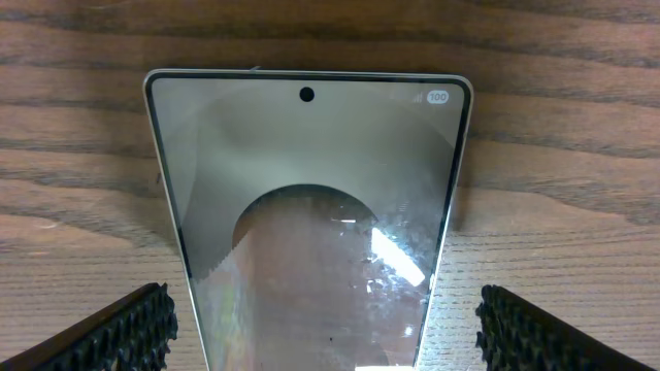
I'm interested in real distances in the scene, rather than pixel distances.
Euclidean distance the spot at pixel (231,307) to the spot at pixel (461,124) - 9.5 cm
viewer distance to the spot at pixel (461,124) - 9.0 cm
the spot at pixel (435,49) depth - 8.2 cm
the spot at pixel (600,182) depth - 10.0 cm
lens-to-spot at pixel (231,307) distance - 11.6 cm
